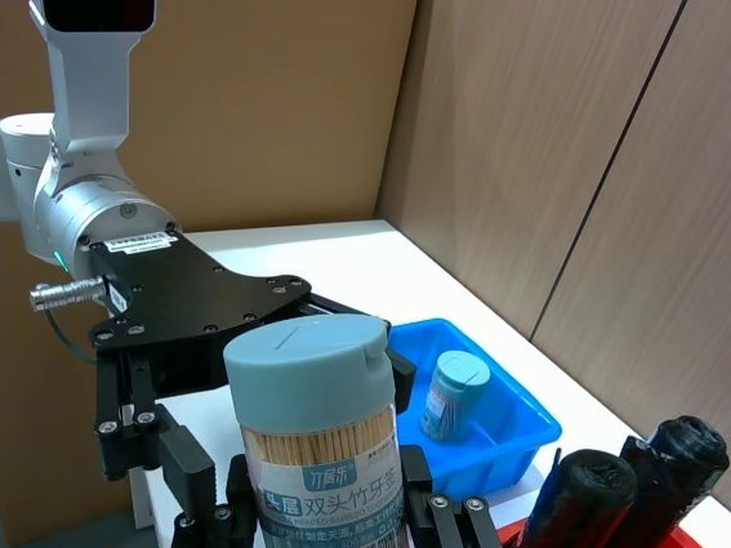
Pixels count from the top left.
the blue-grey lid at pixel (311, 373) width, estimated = 4cm
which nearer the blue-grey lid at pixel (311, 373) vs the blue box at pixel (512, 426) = the blue-grey lid
